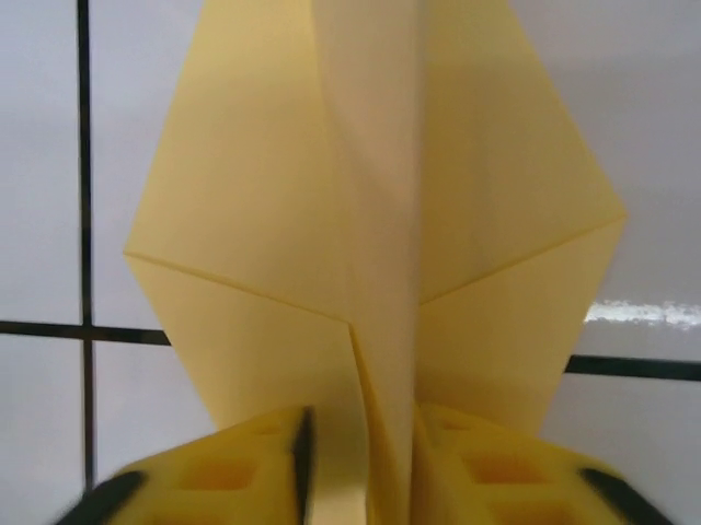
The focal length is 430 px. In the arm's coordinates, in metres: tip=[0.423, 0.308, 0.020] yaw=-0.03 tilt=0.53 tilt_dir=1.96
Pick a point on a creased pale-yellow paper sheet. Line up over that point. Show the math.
Creased pale-yellow paper sheet: pixel (300, 279)
Going straight down, the gripper lands at: (359, 426)
Gap right in the image ≈ -0.012 m
Gap up in the image ≈ 0.032 m
Image right, in the arm's axes = (cos(yaw), sin(yaw)) = (cos(-0.03), sin(-0.03)) = (1.000, -0.030)
Image up, in the arm's axes = (-sin(yaw), cos(yaw)) = (0.030, 1.000)
Move = gap right × image right + gap up × image up = -0.012 × (1.000, -0.030) + 0.032 × (0.030, 1.000) = (-0.011, 0.032) m
New position = tip + move = (0.423, 0.308) + (-0.011, 0.032) = (0.412, 0.340) m
Length of the move = √((-0.011)² + 0.032²) = 0.034 m
Lined up already (within 0.02 m)? 0.034 ≥ 0.02, so no
